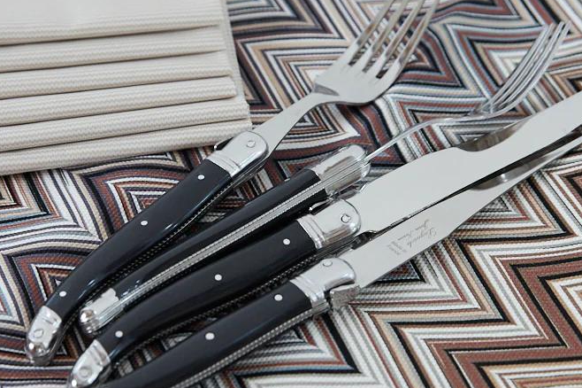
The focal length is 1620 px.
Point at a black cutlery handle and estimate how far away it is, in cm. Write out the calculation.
Position in the image: (228, 232)
Endpoints: (80, 320), (366, 153)
Span in the image = √((366 - 80)² + (320 - 153)²) = 331 px
Physical span ≈ 11.2 cm
Depth = focal length × physical span / span in the image = 1620 × 11.2 / 331 = 54.8 cm
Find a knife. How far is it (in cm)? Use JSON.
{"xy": [282, 306], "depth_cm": 52.7}
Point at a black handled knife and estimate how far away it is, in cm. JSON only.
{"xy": [319, 235], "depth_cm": 54.3}
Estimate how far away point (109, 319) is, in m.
0.526
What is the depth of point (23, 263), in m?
0.563
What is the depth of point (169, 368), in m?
0.513
